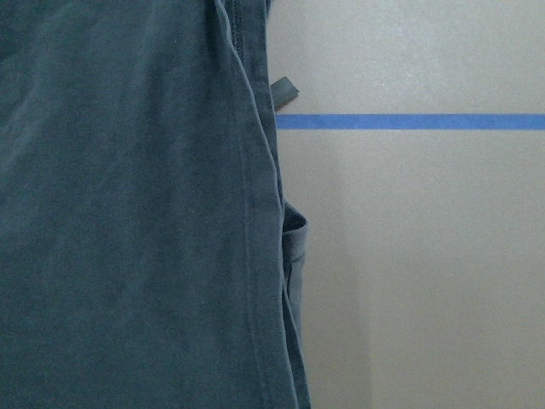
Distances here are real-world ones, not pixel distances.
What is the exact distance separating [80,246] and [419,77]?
0.763 feet

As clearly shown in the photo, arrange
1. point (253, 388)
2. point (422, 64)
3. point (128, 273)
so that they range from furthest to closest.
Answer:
point (422, 64)
point (128, 273)
point (253, 388)

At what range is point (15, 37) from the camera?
0.263m

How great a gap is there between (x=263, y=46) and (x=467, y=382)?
0.744 feet

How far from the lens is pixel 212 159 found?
23.2cm

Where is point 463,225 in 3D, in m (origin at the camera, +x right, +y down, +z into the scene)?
(0.111, 0.013, 0.230)

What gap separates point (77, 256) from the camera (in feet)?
0.768

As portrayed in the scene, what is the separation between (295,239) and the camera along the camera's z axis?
0.226 metres

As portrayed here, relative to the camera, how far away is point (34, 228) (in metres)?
0.237

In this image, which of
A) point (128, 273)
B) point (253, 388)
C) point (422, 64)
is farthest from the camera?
point (422, 64)

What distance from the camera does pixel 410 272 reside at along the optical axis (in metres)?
0.227

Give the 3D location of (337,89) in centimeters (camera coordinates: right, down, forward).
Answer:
(4.1, -7.3, 25.1)

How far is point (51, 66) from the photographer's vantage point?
0.254 metres

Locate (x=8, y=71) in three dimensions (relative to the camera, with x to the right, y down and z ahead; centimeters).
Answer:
(-17.6, -8.8, 26.0)

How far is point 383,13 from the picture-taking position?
0.259 metres

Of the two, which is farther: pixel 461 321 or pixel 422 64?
pixel 422 64

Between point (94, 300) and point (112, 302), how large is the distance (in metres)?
0.012

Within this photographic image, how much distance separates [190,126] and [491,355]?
0.703 feet

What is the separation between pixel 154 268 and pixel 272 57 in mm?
153

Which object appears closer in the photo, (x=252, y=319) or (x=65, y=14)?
(x=252, y=319)

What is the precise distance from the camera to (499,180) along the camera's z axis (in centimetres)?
23.3

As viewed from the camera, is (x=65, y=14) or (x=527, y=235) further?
(x=65, y=14)

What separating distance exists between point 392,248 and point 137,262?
149 mm
